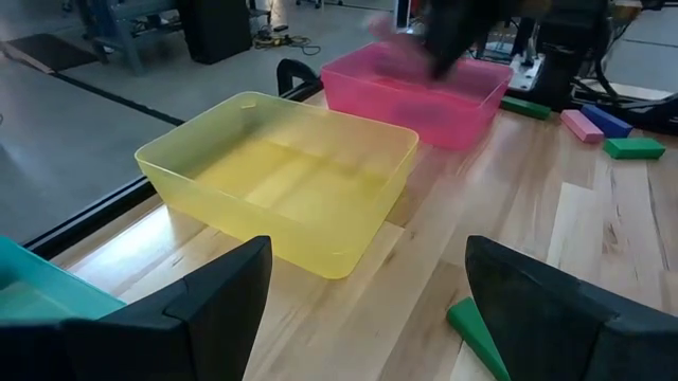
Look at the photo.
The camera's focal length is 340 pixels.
the teal tray located at (43, 294) offset from gripper (L/R) ... 269 mm to the left
Aim at the green block located at (464, 318) image vertical direction ... down
end effector tip to the yellow tray located at (286, 169) distance ... 343 mm
